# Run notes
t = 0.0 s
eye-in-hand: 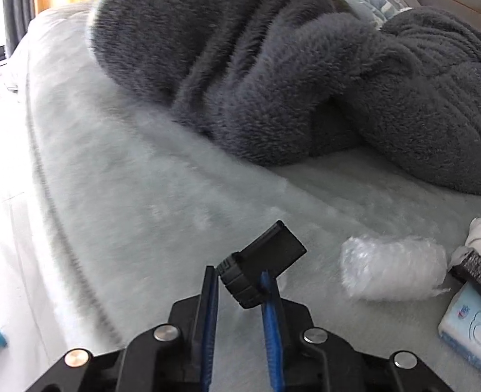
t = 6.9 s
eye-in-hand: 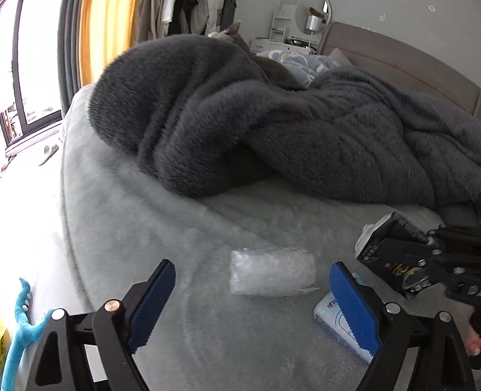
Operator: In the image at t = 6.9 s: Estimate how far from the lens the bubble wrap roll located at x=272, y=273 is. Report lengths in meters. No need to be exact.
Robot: 0.14 m
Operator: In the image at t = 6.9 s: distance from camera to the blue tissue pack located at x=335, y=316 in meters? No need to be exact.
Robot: 0.12 m
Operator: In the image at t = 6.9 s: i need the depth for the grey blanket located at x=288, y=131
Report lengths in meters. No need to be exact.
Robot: 0.19 m
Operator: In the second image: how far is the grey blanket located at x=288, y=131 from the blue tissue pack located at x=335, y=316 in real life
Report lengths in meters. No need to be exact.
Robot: 0.16 m
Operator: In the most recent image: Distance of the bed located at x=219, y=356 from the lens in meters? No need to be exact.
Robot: 0.11 m
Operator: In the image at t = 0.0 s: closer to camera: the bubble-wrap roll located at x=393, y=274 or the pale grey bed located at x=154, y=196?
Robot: The bubble-wrap roll
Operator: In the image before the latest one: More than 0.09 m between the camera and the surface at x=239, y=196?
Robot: Yes
